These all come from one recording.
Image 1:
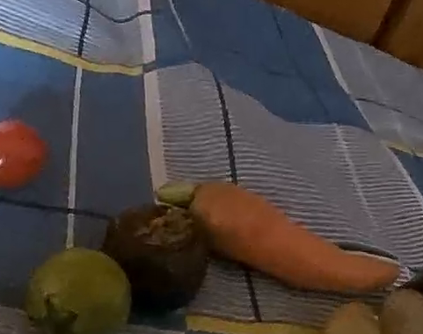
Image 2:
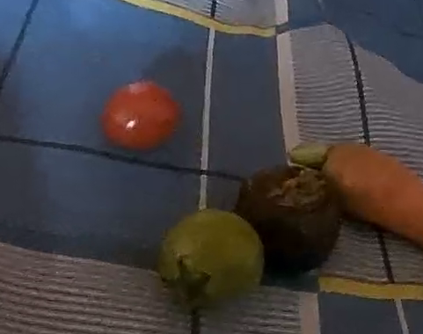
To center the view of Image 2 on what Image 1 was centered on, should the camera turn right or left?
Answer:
right
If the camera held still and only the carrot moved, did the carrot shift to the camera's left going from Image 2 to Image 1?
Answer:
yes
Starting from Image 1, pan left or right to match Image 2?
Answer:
left
